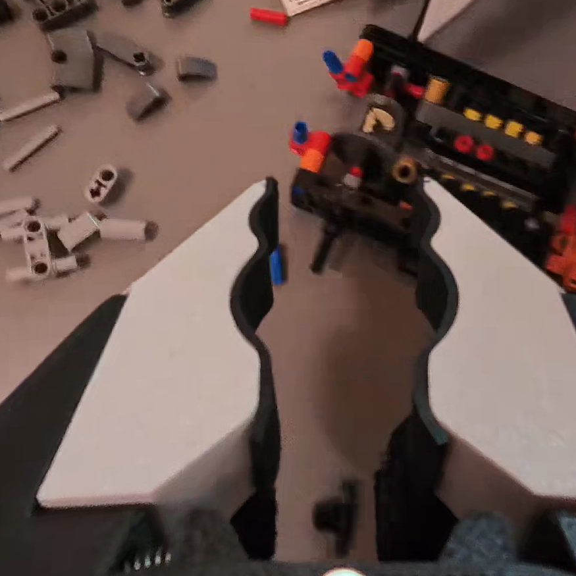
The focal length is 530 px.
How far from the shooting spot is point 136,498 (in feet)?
0.220

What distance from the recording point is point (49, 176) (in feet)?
0.710

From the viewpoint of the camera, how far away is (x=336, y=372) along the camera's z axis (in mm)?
205

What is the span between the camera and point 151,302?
0.095 meters

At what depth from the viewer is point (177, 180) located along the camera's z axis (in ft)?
0.706
